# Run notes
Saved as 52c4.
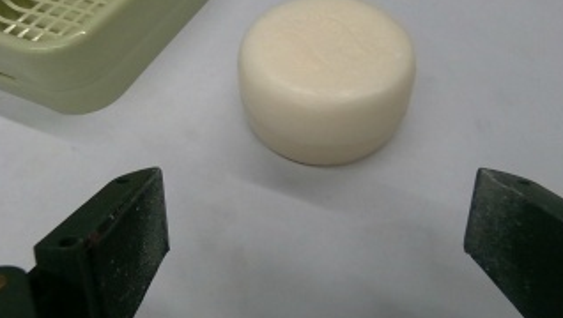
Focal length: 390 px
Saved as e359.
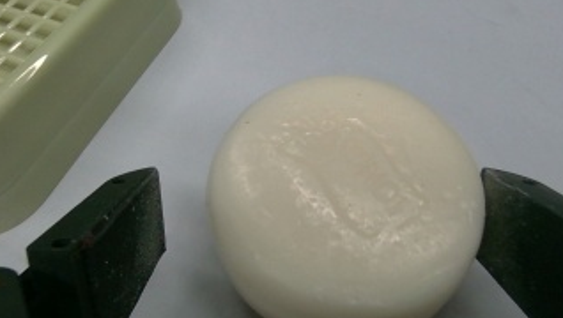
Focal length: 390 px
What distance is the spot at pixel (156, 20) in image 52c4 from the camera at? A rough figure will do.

around 184 millimetres

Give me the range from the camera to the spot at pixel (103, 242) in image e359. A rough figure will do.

around 68 millimetres

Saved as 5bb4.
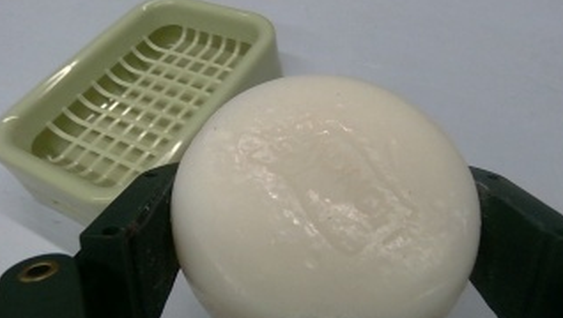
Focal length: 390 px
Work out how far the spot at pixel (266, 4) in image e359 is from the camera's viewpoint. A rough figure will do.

around 172 millimetres

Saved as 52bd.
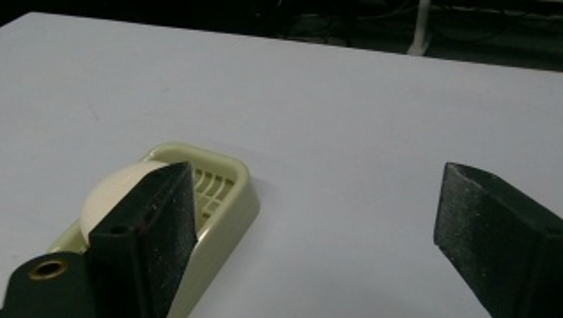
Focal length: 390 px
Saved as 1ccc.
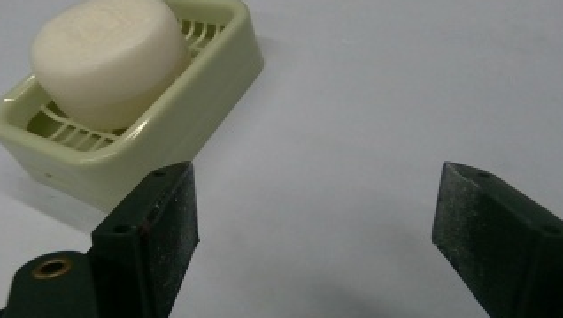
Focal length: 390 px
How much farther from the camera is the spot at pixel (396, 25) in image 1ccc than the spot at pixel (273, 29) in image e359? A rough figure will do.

60 millimetres

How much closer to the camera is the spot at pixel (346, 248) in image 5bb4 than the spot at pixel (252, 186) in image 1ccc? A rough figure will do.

100 millimetres

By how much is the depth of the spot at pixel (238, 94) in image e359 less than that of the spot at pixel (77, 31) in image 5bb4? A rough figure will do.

112 millimetres

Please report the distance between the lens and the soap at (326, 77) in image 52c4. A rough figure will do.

around 128 millimetres

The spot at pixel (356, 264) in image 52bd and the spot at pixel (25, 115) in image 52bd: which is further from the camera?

the spot at pixel (25, 115) in image 52bd

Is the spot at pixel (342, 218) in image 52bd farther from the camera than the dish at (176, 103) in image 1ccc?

yes

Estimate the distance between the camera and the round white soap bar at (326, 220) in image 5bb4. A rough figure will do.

around 68 millimetres

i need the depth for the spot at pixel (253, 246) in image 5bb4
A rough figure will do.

around 67 millimetres

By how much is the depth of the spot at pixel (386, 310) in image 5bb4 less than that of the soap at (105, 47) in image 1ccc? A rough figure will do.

94 millimetres

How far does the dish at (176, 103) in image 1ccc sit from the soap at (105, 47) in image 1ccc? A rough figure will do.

around 35 millimetres

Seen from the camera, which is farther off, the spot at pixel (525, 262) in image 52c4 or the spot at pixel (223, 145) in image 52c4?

the spot at pixel (223, 145) in image 52c4

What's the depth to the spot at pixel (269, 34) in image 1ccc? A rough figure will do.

around 237 millimetres

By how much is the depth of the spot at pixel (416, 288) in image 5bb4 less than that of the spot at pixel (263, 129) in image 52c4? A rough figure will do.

79 millimetres

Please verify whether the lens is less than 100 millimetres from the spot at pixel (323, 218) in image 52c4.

no

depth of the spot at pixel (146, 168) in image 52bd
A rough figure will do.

around 229 millimetres

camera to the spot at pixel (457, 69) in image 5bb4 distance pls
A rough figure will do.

around 203 millimetres

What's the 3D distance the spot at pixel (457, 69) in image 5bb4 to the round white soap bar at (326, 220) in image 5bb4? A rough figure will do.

around 169 millimetres

